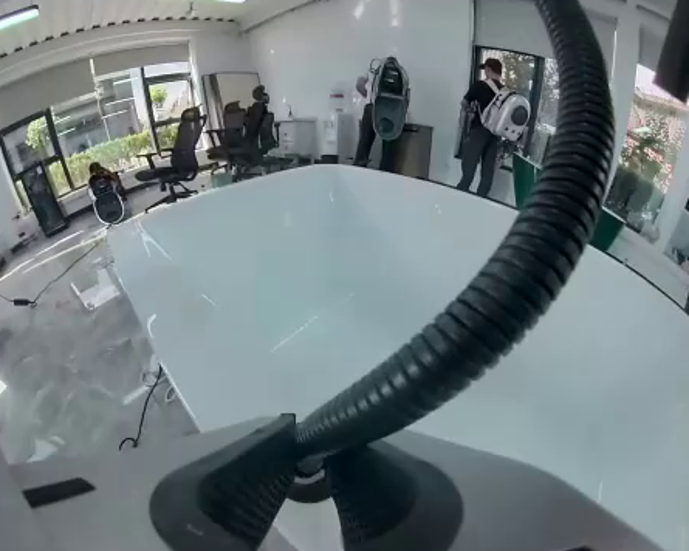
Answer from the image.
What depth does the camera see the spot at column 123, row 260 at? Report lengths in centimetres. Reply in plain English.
Its depth is about 34 cm.
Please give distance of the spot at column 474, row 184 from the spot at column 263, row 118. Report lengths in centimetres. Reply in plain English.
It comes to 258 cm.
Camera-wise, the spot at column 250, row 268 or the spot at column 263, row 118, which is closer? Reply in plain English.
The spot at column 250, row 268 is closer.
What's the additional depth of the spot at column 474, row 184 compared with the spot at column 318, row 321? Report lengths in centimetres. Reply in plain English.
By about 184 cm.
